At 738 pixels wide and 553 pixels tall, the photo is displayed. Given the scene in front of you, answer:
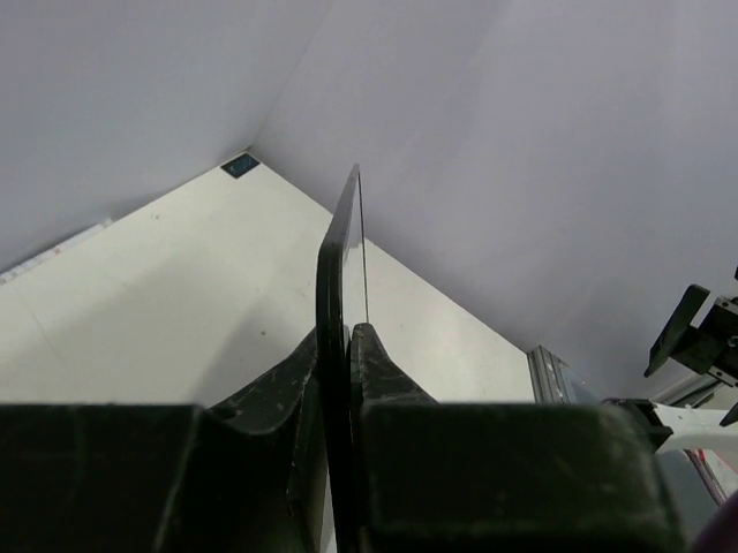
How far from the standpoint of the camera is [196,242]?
0.592m

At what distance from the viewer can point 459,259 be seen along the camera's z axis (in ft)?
3.064

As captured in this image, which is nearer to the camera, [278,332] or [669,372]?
[278,332]

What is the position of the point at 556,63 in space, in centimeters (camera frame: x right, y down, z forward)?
(32.1, -35.6, 73.4)

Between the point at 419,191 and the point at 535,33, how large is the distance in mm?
322

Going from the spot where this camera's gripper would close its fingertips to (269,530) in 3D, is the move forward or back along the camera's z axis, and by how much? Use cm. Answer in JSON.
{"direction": "back", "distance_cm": 9.8}

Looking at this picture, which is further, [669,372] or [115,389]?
[669,372]

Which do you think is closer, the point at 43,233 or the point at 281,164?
the point at 43,233

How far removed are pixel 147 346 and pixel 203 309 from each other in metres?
0.088

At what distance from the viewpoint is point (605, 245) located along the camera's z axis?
86.4 cm

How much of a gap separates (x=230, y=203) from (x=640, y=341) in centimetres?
86.7

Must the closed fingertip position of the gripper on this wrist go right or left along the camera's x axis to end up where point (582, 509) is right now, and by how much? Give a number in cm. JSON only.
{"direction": "right", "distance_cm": 2.0}

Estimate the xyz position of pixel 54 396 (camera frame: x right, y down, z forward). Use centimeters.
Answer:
(-24.6, 9.4, 36.1)

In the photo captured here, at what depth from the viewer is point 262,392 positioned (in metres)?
0.088

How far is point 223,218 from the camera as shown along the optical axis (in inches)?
26.09

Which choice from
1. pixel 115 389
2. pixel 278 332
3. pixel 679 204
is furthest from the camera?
pixel 679 204

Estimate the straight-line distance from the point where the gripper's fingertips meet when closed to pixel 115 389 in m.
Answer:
0.332

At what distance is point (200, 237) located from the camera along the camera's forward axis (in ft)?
1.976

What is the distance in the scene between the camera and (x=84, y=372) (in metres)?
0.388

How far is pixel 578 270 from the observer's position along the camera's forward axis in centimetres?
89.9

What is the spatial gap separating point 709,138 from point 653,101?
116 mm

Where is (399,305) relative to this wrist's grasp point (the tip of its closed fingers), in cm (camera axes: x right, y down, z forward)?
(7.3, 2.6, 63.3)

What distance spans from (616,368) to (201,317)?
900 mm

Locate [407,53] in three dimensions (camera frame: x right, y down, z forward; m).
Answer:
(0.081, -0.389, 0.770)

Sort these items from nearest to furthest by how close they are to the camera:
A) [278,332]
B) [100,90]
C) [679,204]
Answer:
[100,90]
[278,332]
[679,204]

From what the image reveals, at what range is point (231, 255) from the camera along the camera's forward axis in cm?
61.5

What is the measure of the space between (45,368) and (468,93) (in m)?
0.726
